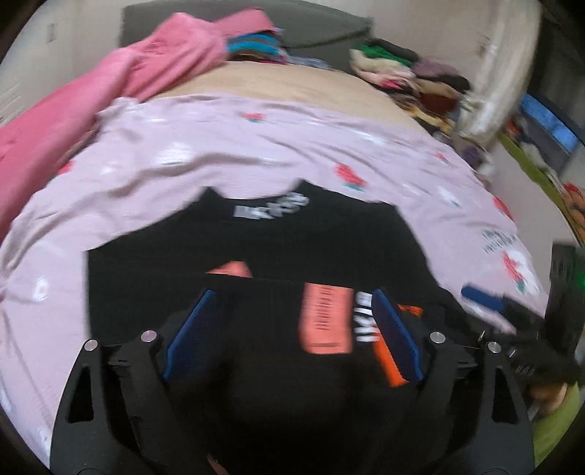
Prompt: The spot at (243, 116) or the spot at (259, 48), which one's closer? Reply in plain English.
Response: Going with the spot at (243, 116).

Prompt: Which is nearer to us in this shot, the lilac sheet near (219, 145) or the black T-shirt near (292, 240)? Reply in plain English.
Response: The black T-shirt is nearer the lens.

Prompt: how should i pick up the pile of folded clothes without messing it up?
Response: support it from underneath and keep it level

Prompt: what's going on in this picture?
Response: a black shirt with a print on it is spread out on a bed with a pale flowery sheet, with a black gripper in front and some folded clothes and a pink cloth further back.

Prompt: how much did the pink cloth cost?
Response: can't tell from the photo

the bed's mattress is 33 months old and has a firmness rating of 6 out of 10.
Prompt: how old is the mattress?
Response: 33 months

